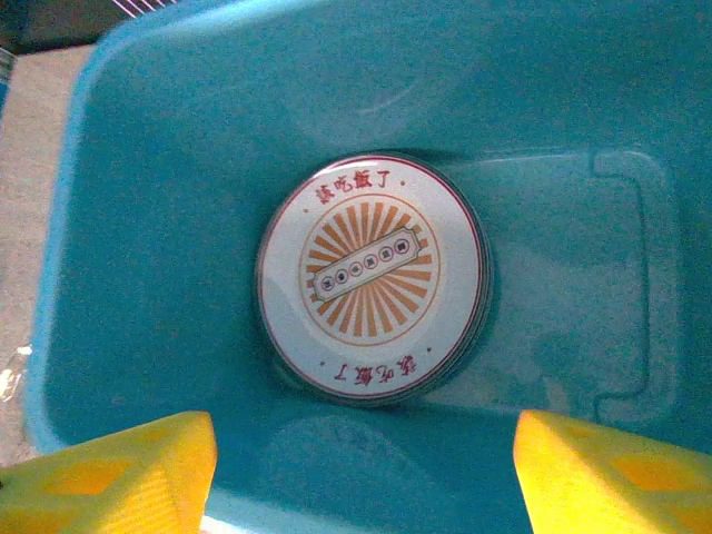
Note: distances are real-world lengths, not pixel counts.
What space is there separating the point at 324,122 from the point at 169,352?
0.176 meters

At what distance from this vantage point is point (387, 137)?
299 millimetres

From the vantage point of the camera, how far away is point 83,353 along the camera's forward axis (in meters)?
0.224

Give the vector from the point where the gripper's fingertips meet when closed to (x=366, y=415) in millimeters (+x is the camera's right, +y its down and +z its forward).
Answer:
(4, 59, 189)

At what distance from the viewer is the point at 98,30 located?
1.723 feet

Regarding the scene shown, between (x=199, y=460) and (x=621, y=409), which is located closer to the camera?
(x=199, y=460)

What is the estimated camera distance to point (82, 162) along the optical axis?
22.7 centimetres

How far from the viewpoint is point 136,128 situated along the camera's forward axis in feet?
0.818

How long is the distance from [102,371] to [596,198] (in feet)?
1.037

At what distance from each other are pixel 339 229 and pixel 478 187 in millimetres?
107

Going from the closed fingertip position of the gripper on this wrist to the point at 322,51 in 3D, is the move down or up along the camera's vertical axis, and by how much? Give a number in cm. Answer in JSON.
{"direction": "up", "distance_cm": 14.2}

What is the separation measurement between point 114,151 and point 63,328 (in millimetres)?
99

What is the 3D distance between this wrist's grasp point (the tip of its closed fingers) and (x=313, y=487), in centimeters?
9.3

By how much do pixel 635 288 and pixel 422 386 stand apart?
14.7cm

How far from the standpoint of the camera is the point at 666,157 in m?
0.266

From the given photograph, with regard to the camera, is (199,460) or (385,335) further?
(385,335)

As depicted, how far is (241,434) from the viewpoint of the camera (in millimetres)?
227

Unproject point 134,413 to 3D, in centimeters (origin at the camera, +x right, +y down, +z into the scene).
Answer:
(-12.2, 7.8, 23.6)

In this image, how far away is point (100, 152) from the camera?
0.234 meters

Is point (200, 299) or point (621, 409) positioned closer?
point (621, 409)

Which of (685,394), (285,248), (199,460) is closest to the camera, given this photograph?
(199,460)

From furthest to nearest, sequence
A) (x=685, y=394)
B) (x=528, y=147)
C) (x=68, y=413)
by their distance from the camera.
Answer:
(x=528, y=147)
(x=685, y=394)
(x=68, y=413)

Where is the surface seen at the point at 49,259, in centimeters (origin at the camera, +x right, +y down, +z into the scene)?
(-15.7, -0.6, 22.0)

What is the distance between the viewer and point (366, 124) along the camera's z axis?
28.3 centimetres

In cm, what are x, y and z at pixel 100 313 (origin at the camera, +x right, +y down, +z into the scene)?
(-13.9, 2.3, 23.4)

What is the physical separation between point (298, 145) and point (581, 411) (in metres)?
0.257

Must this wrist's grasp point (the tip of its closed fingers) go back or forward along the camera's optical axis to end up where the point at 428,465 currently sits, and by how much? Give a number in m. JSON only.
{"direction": "forward", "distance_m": 0.105}
